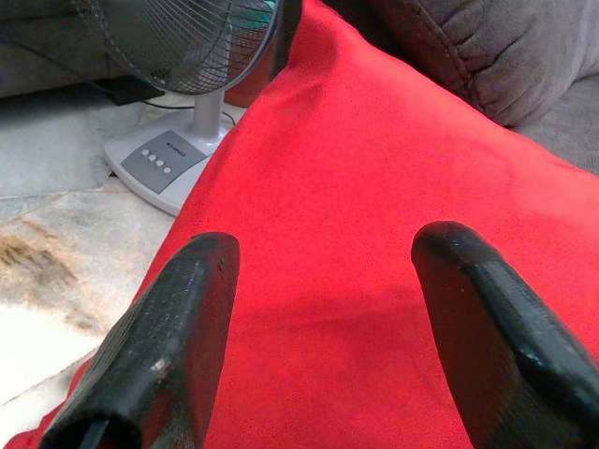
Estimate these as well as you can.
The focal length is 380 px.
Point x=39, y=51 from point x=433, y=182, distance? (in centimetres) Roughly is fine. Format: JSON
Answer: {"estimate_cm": 68}
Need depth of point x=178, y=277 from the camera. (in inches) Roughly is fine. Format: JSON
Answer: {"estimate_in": 3}
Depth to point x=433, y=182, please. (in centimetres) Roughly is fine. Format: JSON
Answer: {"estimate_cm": 21}
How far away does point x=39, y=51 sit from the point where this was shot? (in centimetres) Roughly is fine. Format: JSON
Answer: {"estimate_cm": 60}
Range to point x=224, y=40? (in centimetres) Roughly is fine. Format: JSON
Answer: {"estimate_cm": 44}
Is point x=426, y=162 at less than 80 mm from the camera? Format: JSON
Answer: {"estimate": false}
